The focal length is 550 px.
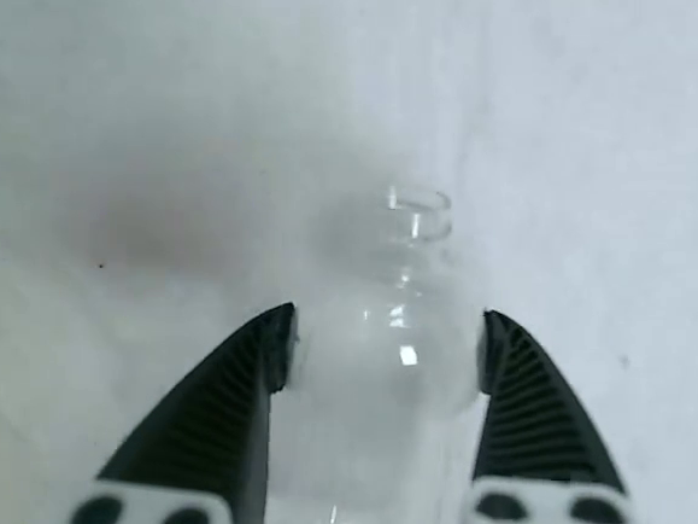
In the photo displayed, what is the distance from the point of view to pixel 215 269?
13.8 centimetres

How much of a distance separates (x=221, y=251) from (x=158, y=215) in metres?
0.02

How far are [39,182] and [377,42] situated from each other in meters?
0.09

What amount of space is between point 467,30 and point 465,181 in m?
0.03

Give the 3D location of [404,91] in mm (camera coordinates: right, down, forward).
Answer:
(12, -36, 114)

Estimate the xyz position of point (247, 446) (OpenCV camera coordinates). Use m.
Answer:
(-0.017, 0.031, 0.093)

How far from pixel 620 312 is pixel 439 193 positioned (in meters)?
0.05

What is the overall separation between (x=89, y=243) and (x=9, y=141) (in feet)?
0.09

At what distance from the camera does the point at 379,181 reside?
0.409 feet

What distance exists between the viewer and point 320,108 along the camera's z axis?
119 mm

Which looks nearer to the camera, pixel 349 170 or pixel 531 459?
pixel 531 459

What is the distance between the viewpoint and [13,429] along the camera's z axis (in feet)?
0.53

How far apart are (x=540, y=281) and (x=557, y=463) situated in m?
0.05

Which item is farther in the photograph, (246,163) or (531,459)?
(246,163)

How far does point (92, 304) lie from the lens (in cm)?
14.4

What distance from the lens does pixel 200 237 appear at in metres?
0.13

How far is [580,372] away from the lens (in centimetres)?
14.0

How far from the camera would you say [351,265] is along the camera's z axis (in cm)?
13.5

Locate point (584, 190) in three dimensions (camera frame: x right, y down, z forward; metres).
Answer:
(0.051, -0.016, 0.119)

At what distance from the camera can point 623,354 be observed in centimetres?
13.7
